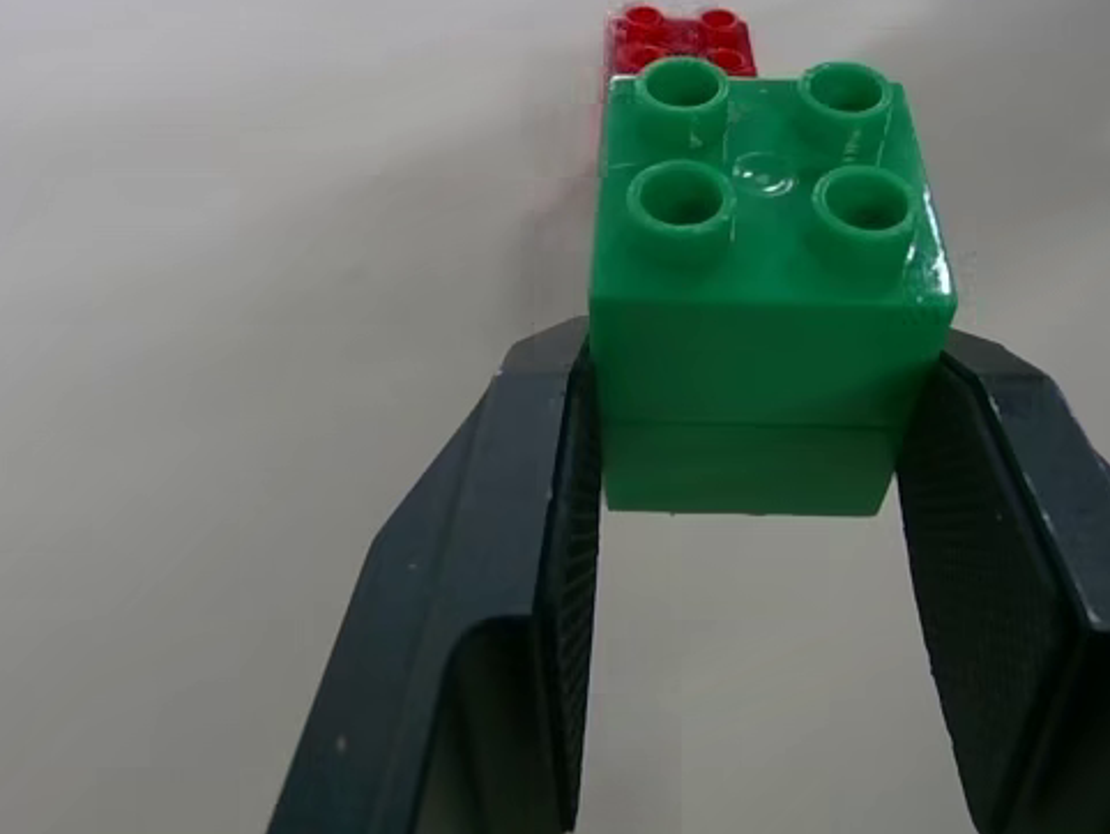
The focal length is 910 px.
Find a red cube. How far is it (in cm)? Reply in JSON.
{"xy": [682, 38], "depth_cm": 21.4}
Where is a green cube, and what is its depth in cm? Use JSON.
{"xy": [763, 277], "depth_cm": 8.3}
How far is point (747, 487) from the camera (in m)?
0.10
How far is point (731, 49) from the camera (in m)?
0.20
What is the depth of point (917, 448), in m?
0.09
